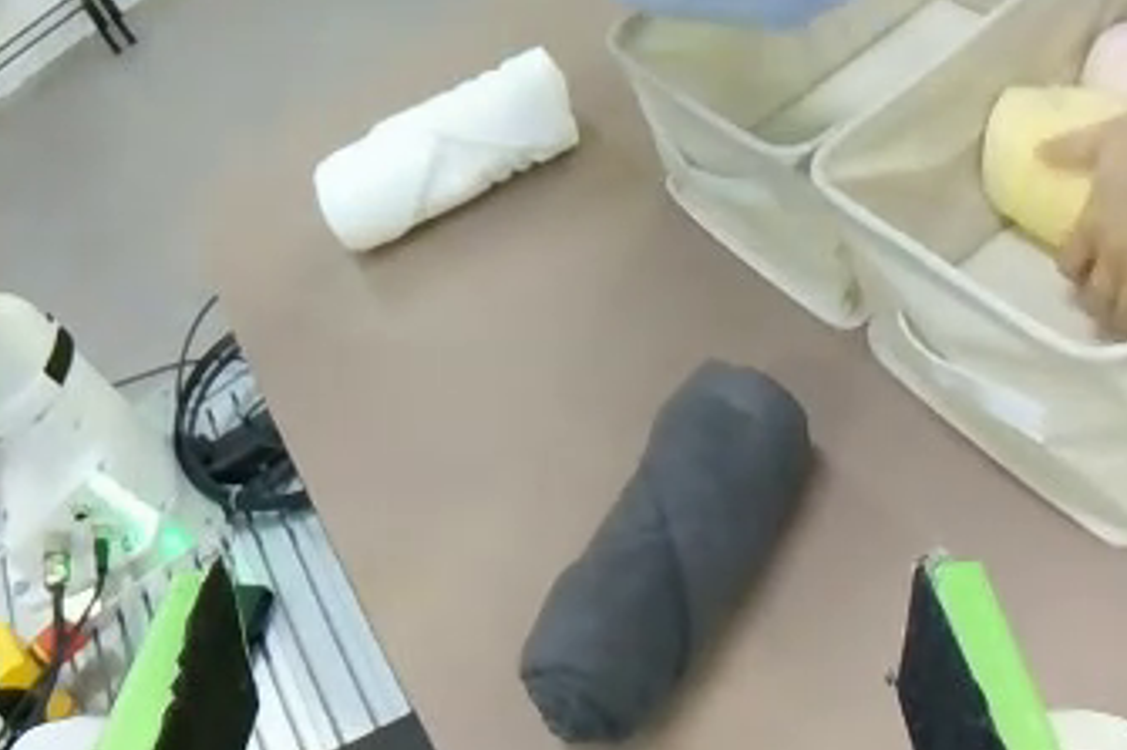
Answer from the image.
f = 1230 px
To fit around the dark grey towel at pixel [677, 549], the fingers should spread 7.9 cm.
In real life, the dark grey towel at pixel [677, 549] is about 20.8 cm long.
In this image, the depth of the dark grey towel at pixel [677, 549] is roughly 57.6 cm.
